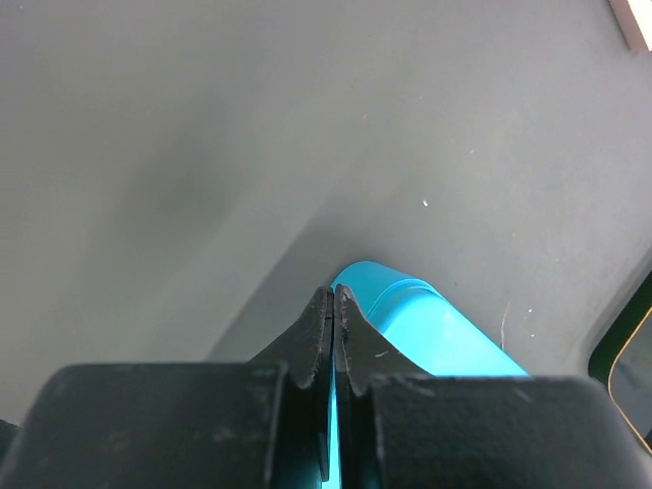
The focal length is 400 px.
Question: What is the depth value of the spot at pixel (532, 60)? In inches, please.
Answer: ~10.8in.

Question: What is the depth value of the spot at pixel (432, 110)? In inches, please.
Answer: ~9.9in.

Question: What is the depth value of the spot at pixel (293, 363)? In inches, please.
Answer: ~3.1in.

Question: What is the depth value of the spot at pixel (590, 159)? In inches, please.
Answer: ~12.1in.

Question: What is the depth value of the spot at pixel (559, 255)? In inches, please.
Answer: ~12.1in.

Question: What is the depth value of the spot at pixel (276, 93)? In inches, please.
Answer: ~8.5in.

